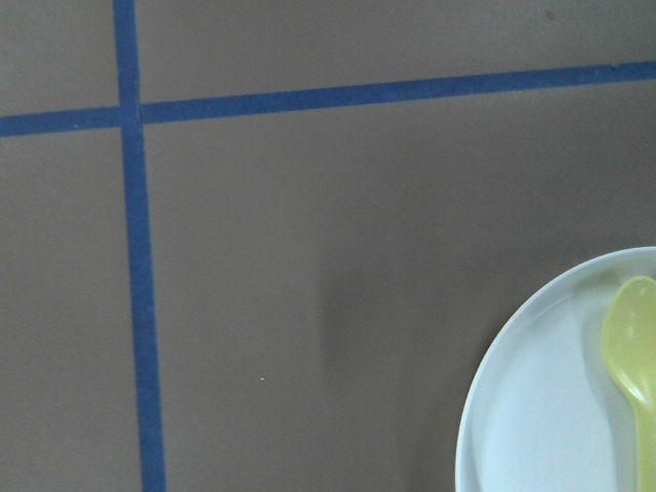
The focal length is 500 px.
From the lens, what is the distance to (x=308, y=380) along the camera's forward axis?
241 millimetres

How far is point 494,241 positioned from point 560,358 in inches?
2.53

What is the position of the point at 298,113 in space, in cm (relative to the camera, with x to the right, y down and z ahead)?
(-3.8, -6.7, 25.5)

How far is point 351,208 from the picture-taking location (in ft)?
0.822

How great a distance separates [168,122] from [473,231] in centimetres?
16.2

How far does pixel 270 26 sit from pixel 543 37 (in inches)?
5.73

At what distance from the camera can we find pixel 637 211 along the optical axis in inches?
10.19

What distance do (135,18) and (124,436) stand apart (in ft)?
0.676

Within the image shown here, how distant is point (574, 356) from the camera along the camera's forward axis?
0.786ft

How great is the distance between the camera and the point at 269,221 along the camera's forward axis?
247 millimetres

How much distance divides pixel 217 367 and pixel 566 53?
24.1 centimetres

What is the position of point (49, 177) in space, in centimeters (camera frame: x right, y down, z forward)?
(-15.7, -3.3, 24.3)

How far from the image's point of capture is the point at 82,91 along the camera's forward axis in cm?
24.9

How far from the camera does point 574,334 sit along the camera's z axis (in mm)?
241

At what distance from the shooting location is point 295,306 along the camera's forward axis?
0.800ft

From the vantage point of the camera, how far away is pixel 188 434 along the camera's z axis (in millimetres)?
234

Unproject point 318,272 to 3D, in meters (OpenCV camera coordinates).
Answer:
(-0.027, 0.013, 0.246)

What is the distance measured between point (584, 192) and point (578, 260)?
1.42 inches

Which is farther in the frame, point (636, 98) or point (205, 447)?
point (636, 98)

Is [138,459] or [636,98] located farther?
[636,98]
